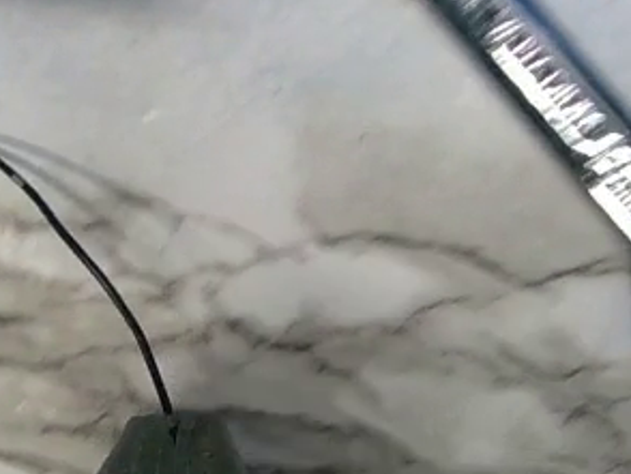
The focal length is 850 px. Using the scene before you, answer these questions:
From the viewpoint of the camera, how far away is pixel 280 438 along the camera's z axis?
0.489ft

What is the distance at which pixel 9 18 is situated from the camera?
138 mm

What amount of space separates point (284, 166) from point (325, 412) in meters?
0.04

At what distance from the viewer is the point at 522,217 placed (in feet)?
0.46

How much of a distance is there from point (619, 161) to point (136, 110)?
76 millimetres

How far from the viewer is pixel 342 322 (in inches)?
5.68

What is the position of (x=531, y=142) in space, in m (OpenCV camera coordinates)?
(0.033, -0.014, 0.137)

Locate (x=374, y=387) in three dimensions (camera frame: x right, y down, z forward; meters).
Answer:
(0.010, 0.026, 0.146)

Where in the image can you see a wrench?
[533, 82]

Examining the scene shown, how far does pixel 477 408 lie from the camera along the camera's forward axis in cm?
14.6

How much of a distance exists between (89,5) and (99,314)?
0.05 m

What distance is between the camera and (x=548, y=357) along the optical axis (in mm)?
144

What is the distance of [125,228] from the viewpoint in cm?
14.3

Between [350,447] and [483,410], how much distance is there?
0.078 feet

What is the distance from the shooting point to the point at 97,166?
0.14 meters
